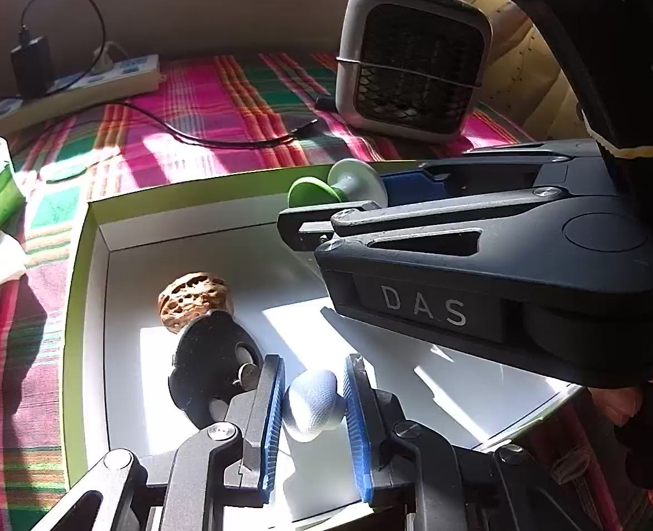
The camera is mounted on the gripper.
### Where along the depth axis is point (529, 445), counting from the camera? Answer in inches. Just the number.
4.8

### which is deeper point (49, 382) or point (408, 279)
point (49, 382)

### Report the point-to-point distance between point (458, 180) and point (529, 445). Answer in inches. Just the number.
4.9

